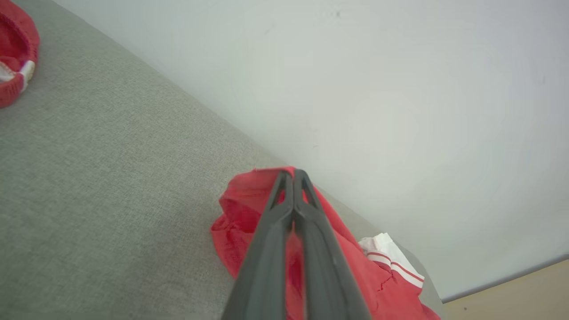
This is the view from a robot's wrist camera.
What distance separates pixel (467, 174) from the camera in mm? From the viewpoint of this photo, pixel (467, 174) is 653 mm away.
what is distance of pixel (511, 30) to the camera
Use mm. The image puts pixel (511, 30) at a depth of 424 mm.
Tell me how far into the scene pixel (141, 18) sits, measured from the camera. Use mm. Along the camera's viewing axis, pixel (141, 18) is 414 mm out.
How far is it from pixel (508, 30) over to pixel (467, 174) in mm? Measured in 3D, the distance from pixel (508, 30) to pixel (467, 174) is 401 mm.
what depth is pixel (508, 30) at
Use mm. The range from the camera to pixel (508, 30) is 424 mm.
Could you estimate how far pixel (283, 158) is from the camera in mm? Relative to the camera, pixel (283, 158) sits at a depth of 608 mm.
the depth at pixel (252, 155) in mm? The depth of pixel (252, 155) is 359 mm.
